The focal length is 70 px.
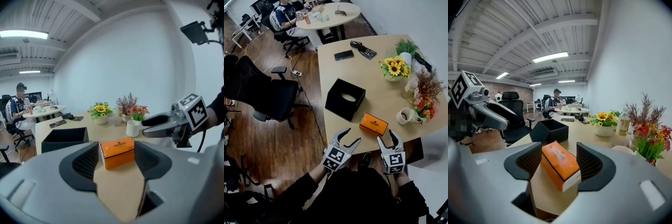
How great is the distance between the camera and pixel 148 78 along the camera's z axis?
77.1cm

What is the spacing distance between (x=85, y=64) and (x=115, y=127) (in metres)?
1.65

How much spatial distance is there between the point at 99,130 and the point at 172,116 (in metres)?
0.46

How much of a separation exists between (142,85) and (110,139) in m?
0.83

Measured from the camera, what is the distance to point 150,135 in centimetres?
15.5

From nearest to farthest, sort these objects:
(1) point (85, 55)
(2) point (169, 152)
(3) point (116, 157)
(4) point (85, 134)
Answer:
(2) point (169, 152)
(3) point (116, 157)
(4) point (85, 134)
(1) point (85, 55)

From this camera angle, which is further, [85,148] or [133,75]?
[133,75]

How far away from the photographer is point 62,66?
214.3 centimetres

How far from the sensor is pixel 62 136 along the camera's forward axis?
324mm

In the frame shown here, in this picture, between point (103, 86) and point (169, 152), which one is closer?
point (169, 152)

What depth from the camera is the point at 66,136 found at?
13.03 inches

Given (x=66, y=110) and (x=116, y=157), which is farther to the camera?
(x=66, y=110)

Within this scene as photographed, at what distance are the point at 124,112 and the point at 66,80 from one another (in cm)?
257.8

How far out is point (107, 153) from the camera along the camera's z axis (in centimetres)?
20.9

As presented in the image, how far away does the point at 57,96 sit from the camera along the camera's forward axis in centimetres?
302.1

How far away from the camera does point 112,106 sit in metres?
1.21

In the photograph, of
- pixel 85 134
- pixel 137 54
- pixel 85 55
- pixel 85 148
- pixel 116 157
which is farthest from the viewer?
pixel 85 55

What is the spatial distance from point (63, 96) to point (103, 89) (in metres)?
2.33

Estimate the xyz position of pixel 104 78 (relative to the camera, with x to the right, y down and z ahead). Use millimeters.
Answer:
(-141, -627, 1156)

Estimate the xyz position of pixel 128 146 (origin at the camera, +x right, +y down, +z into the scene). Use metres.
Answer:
(0.064, 0.138, 0.241)

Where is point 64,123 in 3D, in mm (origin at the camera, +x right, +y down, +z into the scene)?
(-466, 115, 580)

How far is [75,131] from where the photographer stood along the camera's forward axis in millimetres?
342

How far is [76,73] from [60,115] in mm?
2363
